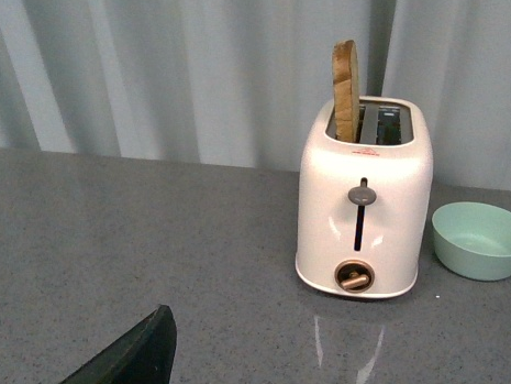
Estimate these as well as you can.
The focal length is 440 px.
<question>Figure out whether the toaster at 365,189 lies left or right of the hand.</question>
<answer>Looks like right.</answer>
<question>How far past the fingertips, in the pointing direction, is the toaster at 365,189? Answer in cm.</question>
<answer>Approx. 25.9 cm.</answer>
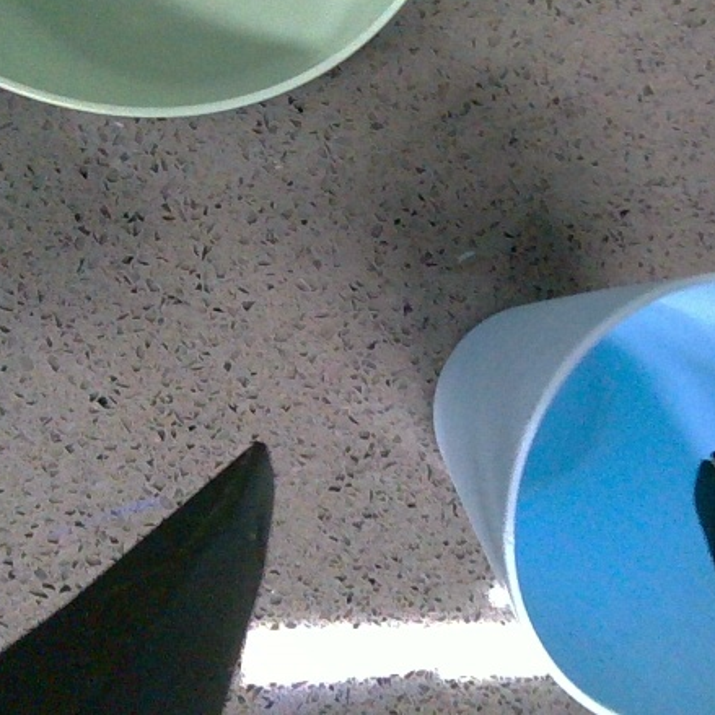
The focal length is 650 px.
<question>Figure out whether the mint-green bowl at 118,23 lies left or right of the hand.</question>
<answer>Looks like left.</answer>
<question>How far past the fingertips, in the pointing direction, is the mint-green bowl at 118,23? Answer in cm.</question>
<answer>Approx. 8.6 cm.</answer>
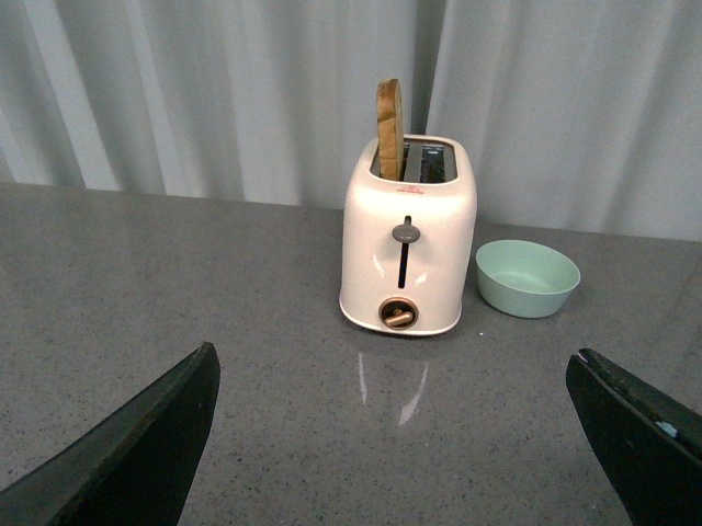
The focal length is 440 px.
<question>Figure out whether the toaster at 408,227 lies left or right of the hand.</question>
<answer>Looks like right.</answer>
<question>How far past the fingertips, in the pointing direction, is the toaster at 408,227? Answer in cm.</question>
<answer>Approx. 26.1 cm.</answer>
